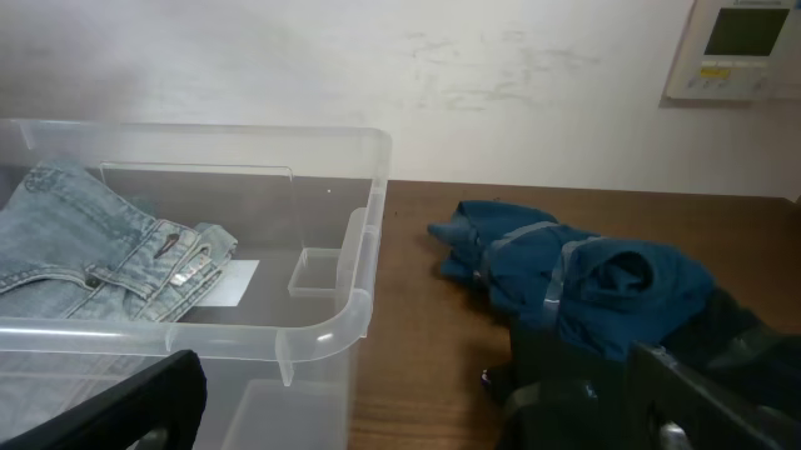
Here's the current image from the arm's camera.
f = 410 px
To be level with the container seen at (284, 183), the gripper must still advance 312 millimeters.
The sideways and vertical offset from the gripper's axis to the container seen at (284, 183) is 114 millimeters to the left and 60 millimeters down.
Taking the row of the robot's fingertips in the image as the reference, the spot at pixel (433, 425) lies below it.
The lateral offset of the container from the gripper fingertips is 114 millimeters to the left.
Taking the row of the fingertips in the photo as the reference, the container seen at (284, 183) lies above it.
